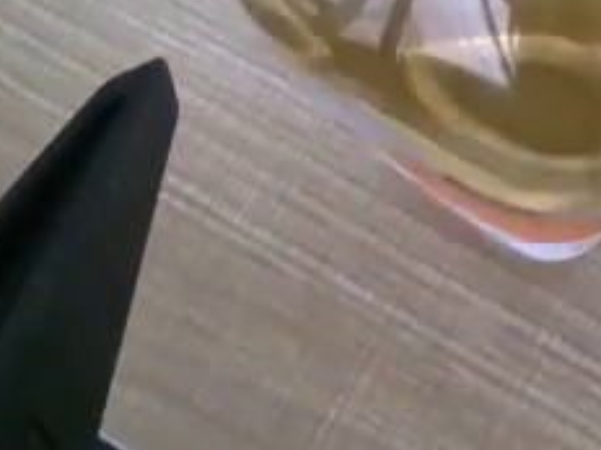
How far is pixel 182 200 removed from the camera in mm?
236

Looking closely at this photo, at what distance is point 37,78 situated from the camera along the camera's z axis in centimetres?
25.1

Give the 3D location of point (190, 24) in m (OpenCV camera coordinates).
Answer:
(-0.030, -0.057, 0.242)

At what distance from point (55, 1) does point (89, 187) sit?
17.1 cm

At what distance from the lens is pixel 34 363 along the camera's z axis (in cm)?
8.5

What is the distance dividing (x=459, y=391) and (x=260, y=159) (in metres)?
0.080

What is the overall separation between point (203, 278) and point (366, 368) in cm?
4.9

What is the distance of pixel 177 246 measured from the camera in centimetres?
23.5

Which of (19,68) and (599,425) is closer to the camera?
(599,425)

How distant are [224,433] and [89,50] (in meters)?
0.112

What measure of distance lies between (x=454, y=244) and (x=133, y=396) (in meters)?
0.092

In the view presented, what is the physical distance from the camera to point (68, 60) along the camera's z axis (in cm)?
25.0

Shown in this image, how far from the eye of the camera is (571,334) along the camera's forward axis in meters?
0.207

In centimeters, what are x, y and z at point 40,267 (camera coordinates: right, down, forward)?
(-2.5, 0.4, 9.0)

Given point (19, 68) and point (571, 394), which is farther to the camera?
point (19, 68)

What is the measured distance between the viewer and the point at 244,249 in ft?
0.756

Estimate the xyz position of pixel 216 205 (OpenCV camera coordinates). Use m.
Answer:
(-0.021, -0.006, 0.234)

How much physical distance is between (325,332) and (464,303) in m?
0.036

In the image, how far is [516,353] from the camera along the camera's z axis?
21.0 cm

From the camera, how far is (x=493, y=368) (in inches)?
8.30
